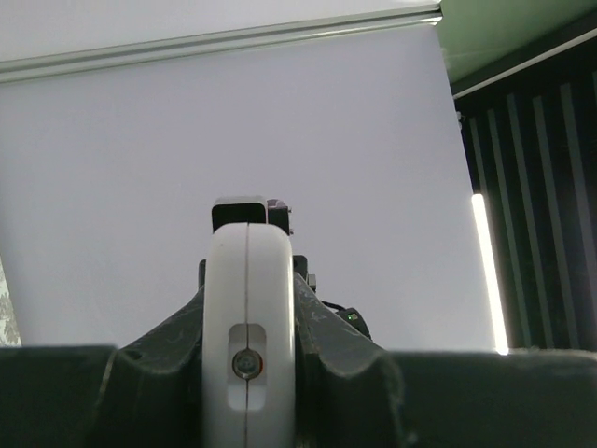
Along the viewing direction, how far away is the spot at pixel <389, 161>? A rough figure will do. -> The spot at pixel <389, 161> sits about 84 cm away.
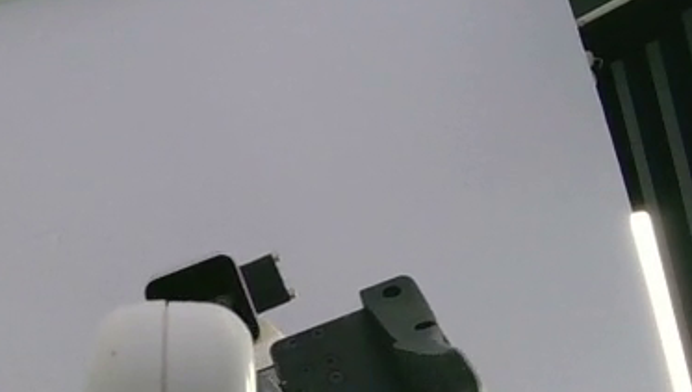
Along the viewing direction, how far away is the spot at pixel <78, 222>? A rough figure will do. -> The spot at pixel <78, 222> sits about 75 cm away.
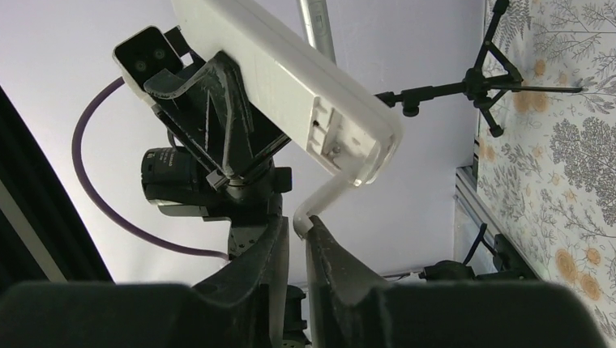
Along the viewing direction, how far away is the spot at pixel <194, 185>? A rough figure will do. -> The spot at pixel <194, 185> sits about 32 cm away.
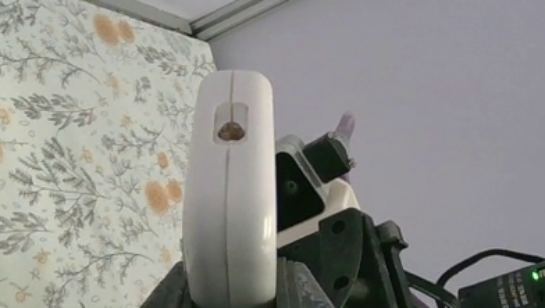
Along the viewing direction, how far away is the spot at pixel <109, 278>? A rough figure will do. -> The spot at pixel <109, 278> sits about 56 cm away.
